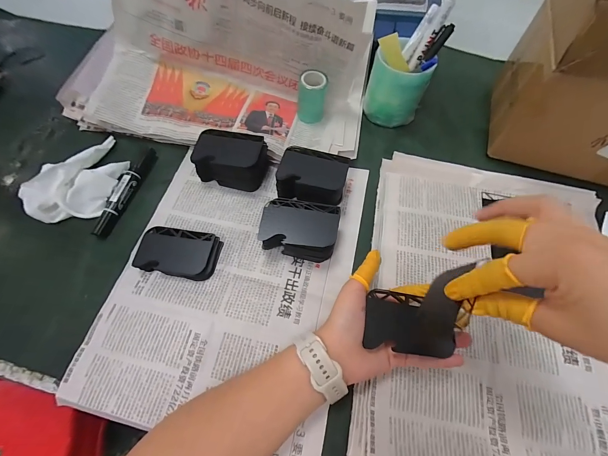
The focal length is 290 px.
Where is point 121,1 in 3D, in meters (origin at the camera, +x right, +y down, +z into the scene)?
(-0.252, -0.313, 0.394)

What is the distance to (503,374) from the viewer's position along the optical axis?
0.294 metres

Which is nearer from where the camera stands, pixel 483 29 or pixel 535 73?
pixel 535 73

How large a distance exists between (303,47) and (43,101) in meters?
0.403

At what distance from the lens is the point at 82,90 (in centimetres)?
40.3

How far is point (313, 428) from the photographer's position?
27.8cm

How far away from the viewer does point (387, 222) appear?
373 millimetres

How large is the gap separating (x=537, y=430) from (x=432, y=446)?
0.105 m

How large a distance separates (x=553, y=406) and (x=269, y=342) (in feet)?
0.953

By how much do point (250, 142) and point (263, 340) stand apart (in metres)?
0.241

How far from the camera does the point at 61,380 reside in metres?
0.289

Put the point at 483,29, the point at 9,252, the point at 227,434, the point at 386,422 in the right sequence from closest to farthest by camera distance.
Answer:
the point at 227,434, the point at 386,422, the point at 9,252, the point at 483,29

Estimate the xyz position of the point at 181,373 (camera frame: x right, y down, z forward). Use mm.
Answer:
(-127, 151, 296)

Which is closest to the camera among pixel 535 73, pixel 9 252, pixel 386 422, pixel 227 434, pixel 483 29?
pixel 227 434

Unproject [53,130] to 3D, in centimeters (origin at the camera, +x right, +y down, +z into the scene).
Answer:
(-38.0, -14.8, 43.3)

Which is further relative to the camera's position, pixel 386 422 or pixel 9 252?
pixel 9 252

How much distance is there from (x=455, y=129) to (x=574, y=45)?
0.170 meters

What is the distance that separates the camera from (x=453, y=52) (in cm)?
54.1

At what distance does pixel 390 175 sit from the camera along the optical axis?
0.406 metres

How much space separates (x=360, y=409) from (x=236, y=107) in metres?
0.430

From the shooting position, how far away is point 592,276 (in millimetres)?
150

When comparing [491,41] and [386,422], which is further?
[491,41]

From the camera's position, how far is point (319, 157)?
361mm
